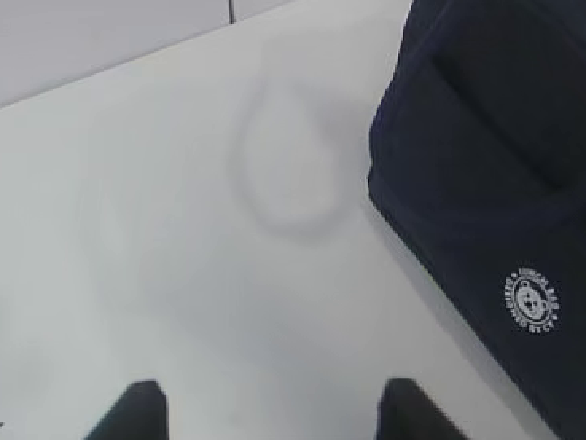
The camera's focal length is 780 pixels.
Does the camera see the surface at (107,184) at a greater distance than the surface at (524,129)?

Yes.

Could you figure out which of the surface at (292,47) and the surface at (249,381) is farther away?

The surface at (292,47).

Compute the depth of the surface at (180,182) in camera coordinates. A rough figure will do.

54cm.

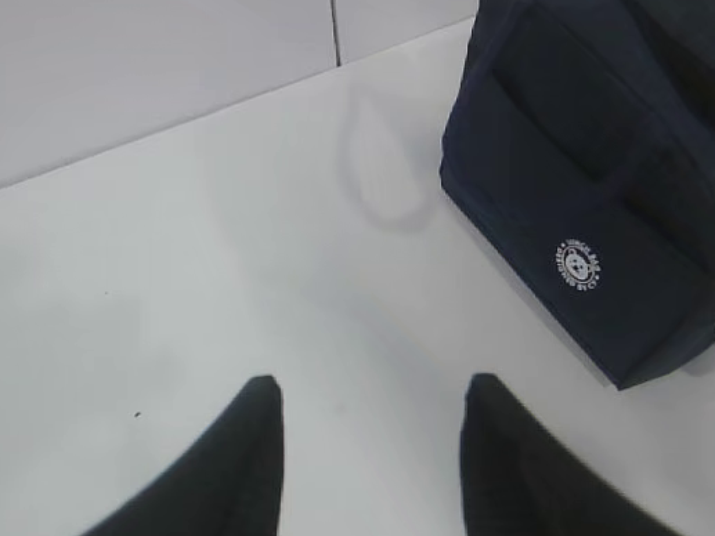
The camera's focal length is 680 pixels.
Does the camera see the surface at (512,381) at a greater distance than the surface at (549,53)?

Yes.

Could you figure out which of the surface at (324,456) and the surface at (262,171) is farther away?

The surface at (262,171).

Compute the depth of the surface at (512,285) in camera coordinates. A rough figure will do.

49cm.

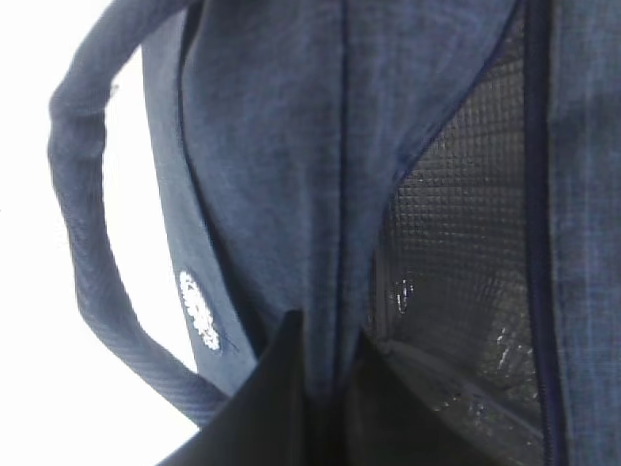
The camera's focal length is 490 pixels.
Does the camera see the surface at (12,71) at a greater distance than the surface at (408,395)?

Yes.

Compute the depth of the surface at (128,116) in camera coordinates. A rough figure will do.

27cm.

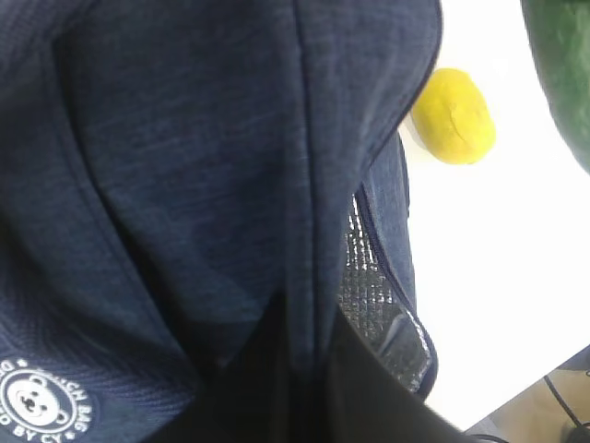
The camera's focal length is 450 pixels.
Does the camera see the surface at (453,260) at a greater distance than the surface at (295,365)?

Yes.

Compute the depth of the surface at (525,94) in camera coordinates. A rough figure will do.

36cm.

